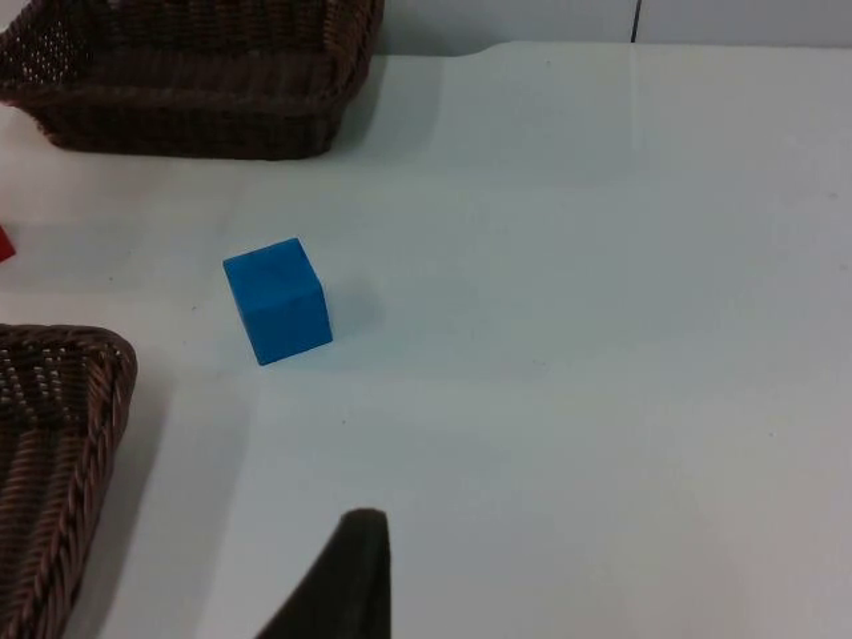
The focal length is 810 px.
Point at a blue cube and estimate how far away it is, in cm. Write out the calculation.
Location: (276, 286)
Endpoints: (263, 249), (298, 351)
Apparent size = √((298 - 263)² + (351 - 249)²) = 108 px
Real size ≈ 6.6 cm
Distance = focal length × real size / apparent size = 810 × 6.6 / 108 = 49.5 cm
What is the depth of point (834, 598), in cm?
39.4
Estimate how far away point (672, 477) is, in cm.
44.0
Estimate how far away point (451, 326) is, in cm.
51.8
